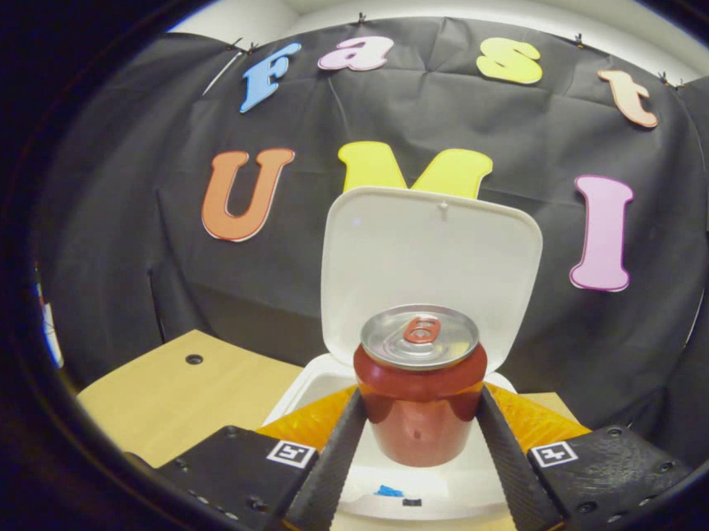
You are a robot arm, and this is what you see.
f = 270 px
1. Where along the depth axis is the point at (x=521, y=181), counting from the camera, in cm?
45.6 centimeters.
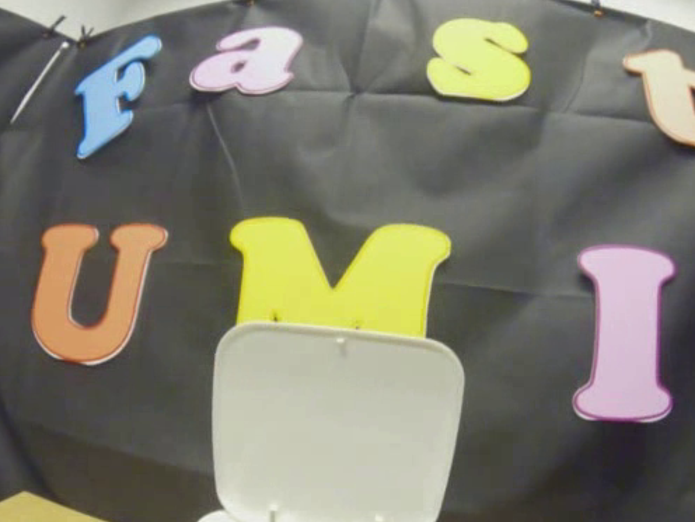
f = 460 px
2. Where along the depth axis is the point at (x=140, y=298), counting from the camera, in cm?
73.1 centimeters.
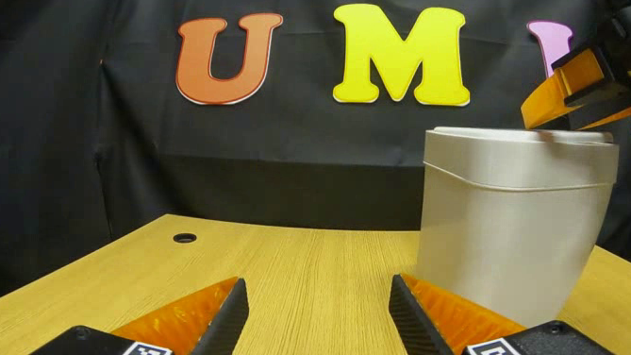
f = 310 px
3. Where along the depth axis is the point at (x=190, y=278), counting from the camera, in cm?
43.1 centimeters.
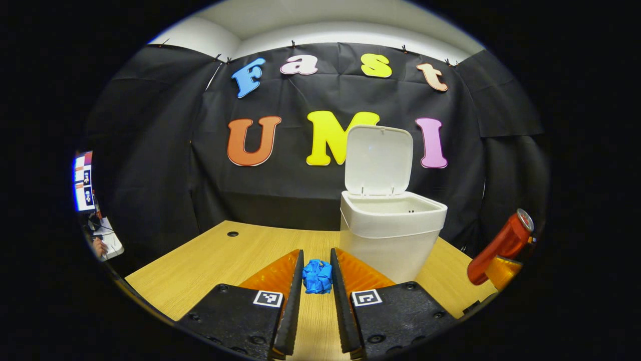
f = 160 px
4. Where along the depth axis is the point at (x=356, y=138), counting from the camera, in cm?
37.2 centimeters.
